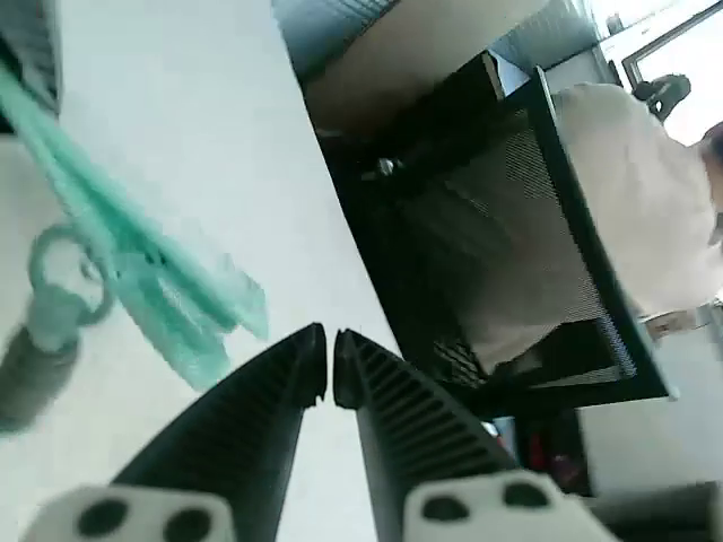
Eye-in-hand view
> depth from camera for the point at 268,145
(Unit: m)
approx. 0.476 m
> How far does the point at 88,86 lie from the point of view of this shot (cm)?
approx. 34.4 cm
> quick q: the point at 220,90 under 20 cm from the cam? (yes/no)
no
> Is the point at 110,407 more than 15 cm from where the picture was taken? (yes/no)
yes
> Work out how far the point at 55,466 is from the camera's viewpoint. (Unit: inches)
approx. 10.7 in
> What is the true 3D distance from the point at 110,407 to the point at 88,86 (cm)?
approx. 21.2 cm
